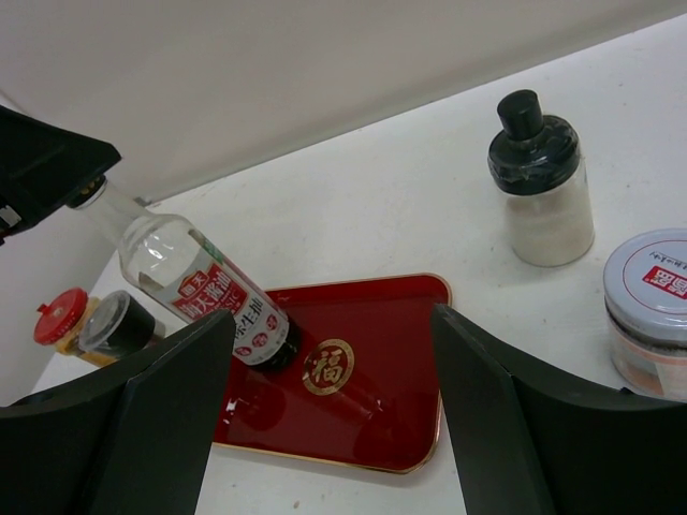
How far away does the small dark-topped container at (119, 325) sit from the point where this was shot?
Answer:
0.370 m
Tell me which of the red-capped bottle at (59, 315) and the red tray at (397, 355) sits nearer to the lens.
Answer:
the red tray
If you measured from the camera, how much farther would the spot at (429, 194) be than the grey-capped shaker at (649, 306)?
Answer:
0.261 m
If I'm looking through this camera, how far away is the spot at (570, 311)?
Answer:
0.316 m
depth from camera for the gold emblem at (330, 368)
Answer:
0.390 m
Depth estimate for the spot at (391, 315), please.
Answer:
0.392 m
